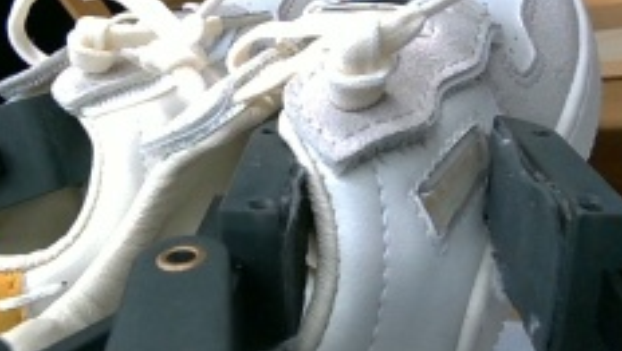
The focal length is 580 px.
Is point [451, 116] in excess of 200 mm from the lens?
No.
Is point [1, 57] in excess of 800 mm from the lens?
Yes.
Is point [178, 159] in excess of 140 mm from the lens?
No.
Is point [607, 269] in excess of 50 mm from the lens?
Yes.
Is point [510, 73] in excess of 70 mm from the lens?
Yes.
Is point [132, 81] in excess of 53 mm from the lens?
Yes.
